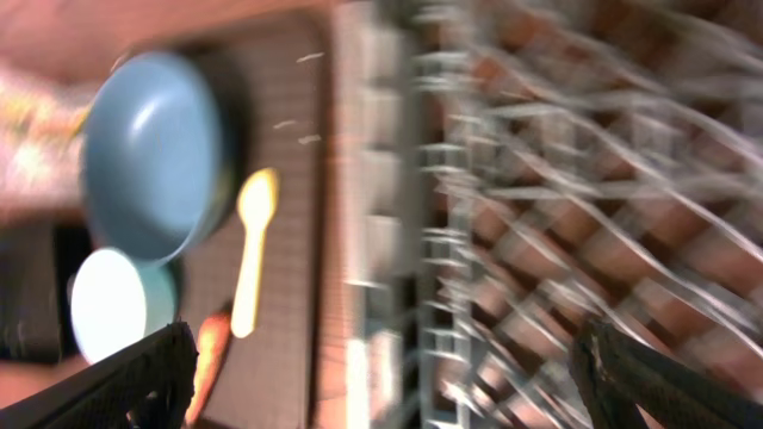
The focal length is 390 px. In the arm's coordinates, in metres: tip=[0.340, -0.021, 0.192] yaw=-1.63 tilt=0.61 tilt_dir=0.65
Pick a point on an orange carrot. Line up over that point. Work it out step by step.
Orange carrot: at (216, 327)
Spot straight below the gripper: (495, 269)
Gap right in the image ~ -0.250 m
Gap up in the image ~ -0.067 m
Image right, in the arm's axes = (cos(yaw), sin(yaw)) = (cos(-1.63), sin(-1.63)) = (-0.059, -0.998)
Image up, in the arm's axes = (-sin(yaw), cos(yaw)) = (0.998, -0.059)
Move = gap right * image right + gap up * image up = -0.250 * (-0.059, -0.998) + (-0.067) * (0.998, -0.059) = (-0.052, 0.253) m
New position = tip + move = (0.340, -0.021) + (-0.052, 0.253) = (0.288, 0.232) m
Distance to move = sqrt((-0.052)**2 + 0.253**2) = 0.258 m
Lined up before the move (within 0.02 m)? 0.258 >= 0.02, so no
